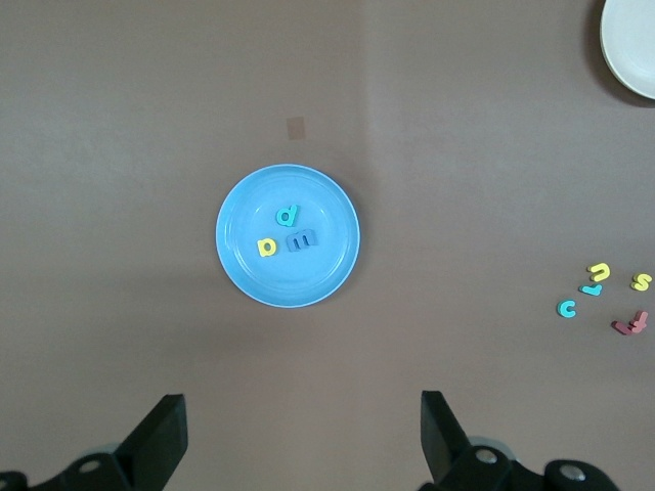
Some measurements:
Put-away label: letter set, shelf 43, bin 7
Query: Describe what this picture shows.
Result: A top-down view of a grey-brown surface with a blue plate holding three small letters, more colorful letters scattered to the right, part of a white dish in the top right corner, and black gripper parts along the bottom edge.
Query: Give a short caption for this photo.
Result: Colorful letters around a tabletop plate
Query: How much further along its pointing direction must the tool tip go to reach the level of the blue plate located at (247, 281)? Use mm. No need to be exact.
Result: 402
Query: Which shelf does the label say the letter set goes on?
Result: Shelf 43
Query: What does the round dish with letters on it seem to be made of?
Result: Plastic
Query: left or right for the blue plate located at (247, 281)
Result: left
